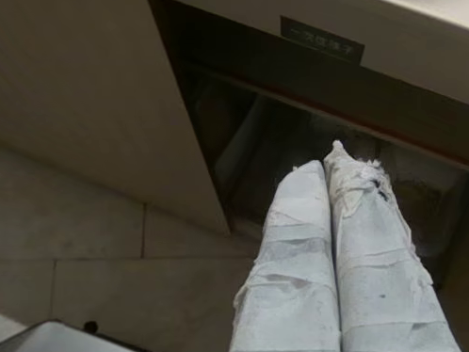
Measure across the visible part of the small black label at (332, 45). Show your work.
Physical size: about 7.0 cm
Edges: (279, 26), (362, 56)
Size in pixels = sqrt((362 - 279)^2 + (56 - 26)^2) = 88 px
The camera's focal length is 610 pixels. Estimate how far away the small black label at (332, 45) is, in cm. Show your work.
Depth = focal length * physical size / size in pixels = 610 * 7.0 / 88 = 48.5 cm
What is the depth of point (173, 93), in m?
0.637
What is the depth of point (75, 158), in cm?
116.8
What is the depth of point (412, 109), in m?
0.838
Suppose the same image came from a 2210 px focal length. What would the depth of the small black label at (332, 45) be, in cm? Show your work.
Depth = focal length * physical size / size in pixels = 2210 * 7.0 / 88 = 175.8 cm
